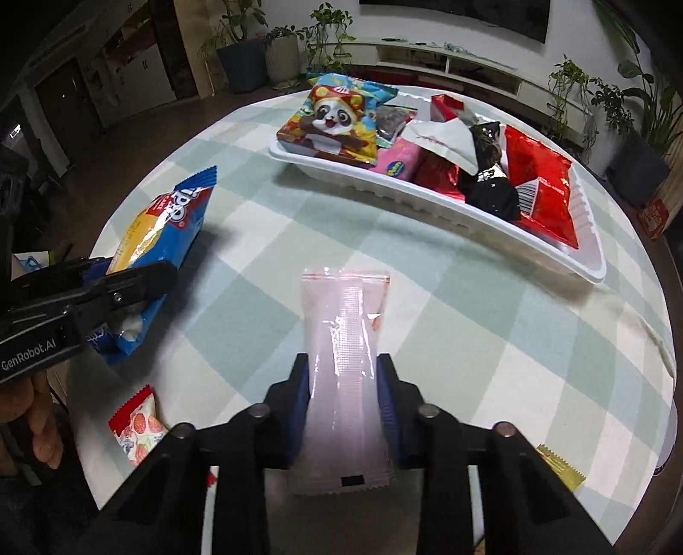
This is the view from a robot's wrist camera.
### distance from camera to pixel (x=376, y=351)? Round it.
about 0.12 m

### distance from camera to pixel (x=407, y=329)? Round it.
about 0.14 m

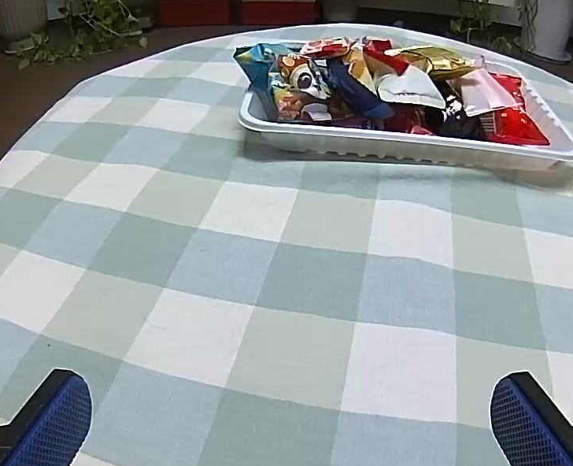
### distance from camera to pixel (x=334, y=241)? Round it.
about 0.29 m

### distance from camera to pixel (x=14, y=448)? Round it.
about 0.07 m

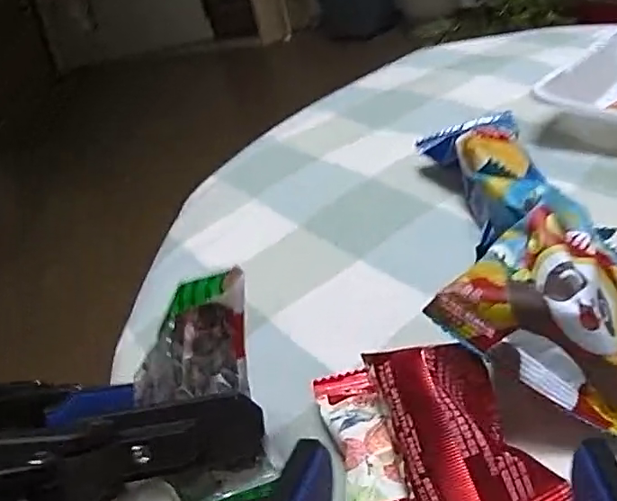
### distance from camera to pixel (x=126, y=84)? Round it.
about 3.45 m

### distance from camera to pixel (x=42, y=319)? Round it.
about 1.44 m

